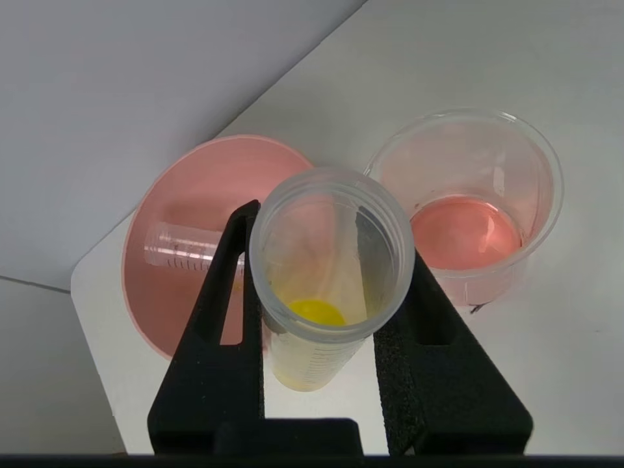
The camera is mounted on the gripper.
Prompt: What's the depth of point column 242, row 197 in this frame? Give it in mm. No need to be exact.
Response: Approximately 315 millimeters

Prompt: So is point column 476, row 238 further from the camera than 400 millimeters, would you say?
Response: No

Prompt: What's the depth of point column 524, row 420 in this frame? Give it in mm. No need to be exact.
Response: Approximately 67 millimeters

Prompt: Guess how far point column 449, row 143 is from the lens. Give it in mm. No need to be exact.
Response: Approximately 212 millimeters

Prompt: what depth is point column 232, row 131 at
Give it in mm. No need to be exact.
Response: Approximately 372 millimeters

